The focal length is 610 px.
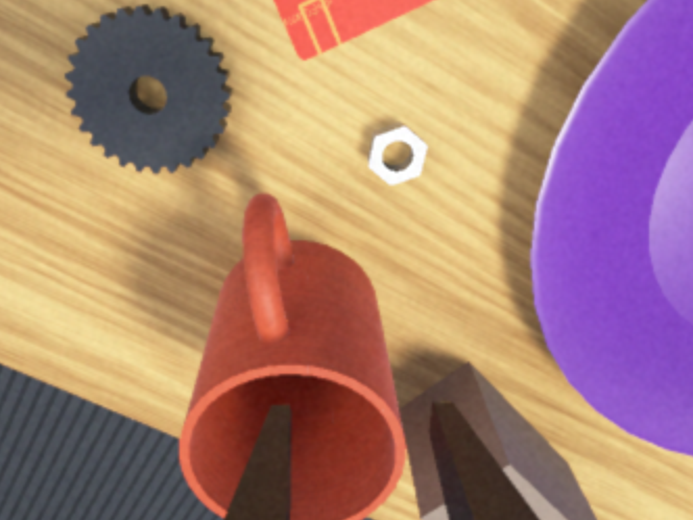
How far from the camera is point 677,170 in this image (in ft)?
0.81

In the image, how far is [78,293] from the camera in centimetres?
26.1

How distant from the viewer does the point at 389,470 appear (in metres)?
0.20

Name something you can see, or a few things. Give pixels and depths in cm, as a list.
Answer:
- nut [403, 168]: 23.8 cm
- block [518, 460]: 24.2 cm
- mug [314, 341]: 18.8 cm
- gear [120, 101]: 21.6 cm

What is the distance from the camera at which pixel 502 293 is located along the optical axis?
27.2cm

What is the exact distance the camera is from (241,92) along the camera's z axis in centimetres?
22.8
